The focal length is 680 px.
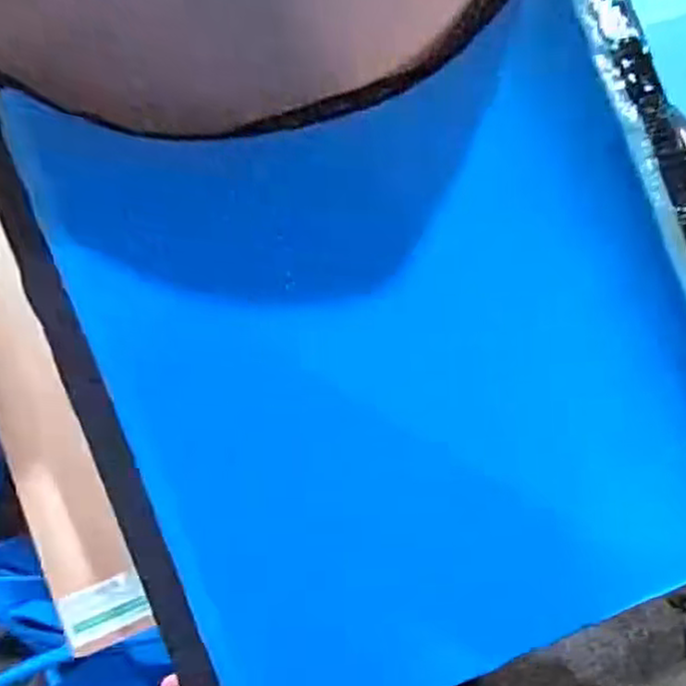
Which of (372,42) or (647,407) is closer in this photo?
(647,407)

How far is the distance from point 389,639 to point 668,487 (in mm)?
248

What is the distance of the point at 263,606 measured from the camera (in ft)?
1.555

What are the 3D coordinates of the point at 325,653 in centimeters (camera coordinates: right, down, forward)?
(-1.4, 22.7, 47.8)

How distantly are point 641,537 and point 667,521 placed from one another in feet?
0.079

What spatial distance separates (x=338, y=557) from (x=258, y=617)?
0.241ft

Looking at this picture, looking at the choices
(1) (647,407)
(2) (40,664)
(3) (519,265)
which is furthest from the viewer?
(2) (40,664)

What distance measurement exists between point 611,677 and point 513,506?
79.1 cm

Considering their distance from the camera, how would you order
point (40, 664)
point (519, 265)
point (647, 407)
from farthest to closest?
point (40, 664) > point (519, 265) > point (647, 407)

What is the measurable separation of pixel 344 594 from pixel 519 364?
0.753ft

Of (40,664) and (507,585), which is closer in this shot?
(507,585)

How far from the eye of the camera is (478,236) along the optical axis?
0.567 m

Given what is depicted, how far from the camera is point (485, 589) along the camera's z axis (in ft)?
1.674

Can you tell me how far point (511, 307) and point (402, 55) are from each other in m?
0.215

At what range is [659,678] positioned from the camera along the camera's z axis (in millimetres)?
1054

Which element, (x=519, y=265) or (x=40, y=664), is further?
(x=40, y=664)

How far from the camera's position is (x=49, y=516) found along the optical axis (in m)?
0.635

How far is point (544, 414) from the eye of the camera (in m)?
0.536

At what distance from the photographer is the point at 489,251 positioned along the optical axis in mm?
563

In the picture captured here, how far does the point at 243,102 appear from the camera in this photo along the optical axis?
56.5 centimetres

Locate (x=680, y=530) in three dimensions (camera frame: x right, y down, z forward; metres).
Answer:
(0.258, 0.140, 0.463)

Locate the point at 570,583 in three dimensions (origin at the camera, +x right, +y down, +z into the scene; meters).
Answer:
(0.180, 0.191, 0.494)

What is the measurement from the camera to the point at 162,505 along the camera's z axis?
1.524ft
